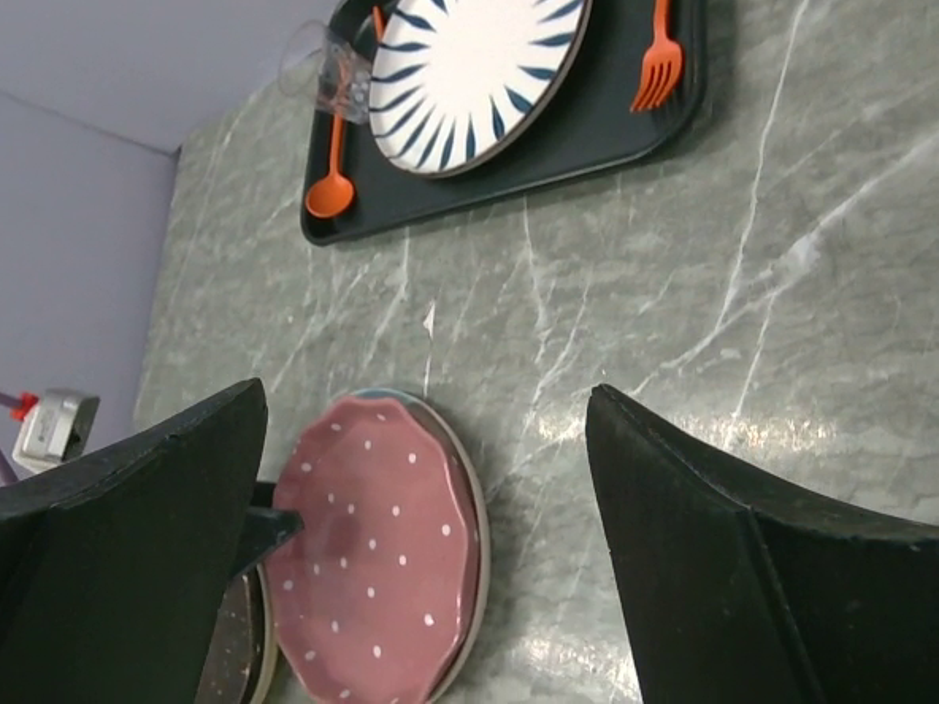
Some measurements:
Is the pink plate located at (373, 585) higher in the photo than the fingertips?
No.
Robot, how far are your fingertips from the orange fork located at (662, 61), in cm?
roughly 27.6 cm
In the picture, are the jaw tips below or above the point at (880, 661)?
In the picture, the jaw tips are above the point at (880, 661).
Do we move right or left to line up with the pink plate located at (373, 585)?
Left.
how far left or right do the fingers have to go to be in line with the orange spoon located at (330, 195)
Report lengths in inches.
I'd say 3.7 in to the left.
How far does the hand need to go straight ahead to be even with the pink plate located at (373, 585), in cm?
Roughly 4.1 cm ahead of the tips.
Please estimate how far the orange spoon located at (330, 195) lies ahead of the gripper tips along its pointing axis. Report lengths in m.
It's 0.337 m.
